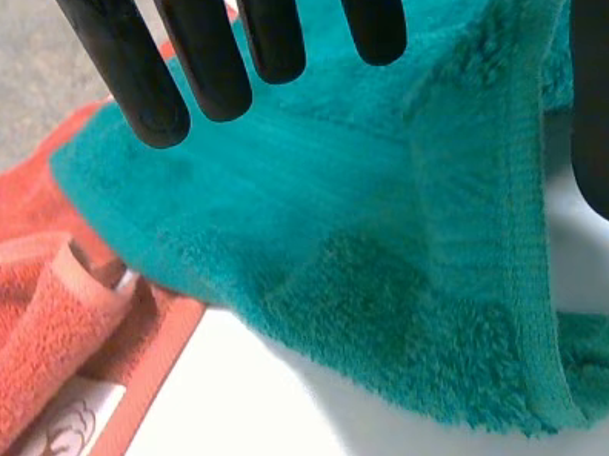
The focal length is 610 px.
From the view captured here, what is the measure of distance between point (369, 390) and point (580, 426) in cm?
5.8

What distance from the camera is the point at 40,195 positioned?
1.404 ft

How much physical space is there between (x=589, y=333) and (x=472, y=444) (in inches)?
1.50

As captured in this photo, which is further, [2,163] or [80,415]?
[2,163]

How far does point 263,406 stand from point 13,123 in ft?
1.82

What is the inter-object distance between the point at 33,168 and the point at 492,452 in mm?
418

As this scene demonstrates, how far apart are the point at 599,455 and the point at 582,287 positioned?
1.72 inches

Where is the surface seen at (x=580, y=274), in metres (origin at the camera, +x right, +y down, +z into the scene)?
(0.072, 0.012, 0.153)

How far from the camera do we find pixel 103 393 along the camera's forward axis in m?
0.24

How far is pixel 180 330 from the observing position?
0.24 m

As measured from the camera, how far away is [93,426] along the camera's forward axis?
0.753ft

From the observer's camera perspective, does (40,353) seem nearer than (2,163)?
Yes

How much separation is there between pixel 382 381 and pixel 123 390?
0.368ft

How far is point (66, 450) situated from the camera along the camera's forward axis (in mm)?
227

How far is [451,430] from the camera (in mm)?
146

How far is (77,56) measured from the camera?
63.1 cm

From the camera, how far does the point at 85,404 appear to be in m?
0.24

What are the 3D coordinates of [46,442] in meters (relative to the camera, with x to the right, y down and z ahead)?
(-0.094, 0.079, 0.234)

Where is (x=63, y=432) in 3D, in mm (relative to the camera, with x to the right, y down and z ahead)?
(-88, 75, 233)

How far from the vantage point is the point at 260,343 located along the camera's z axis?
212 millimetres
